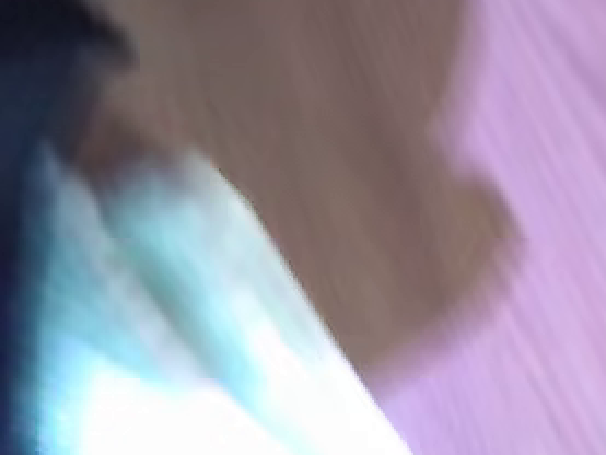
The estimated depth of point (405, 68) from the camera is 23.3 cm.
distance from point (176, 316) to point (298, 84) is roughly 6.2 cm
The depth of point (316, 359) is 20.6 cm.
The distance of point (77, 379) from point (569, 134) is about 12.1 cm.
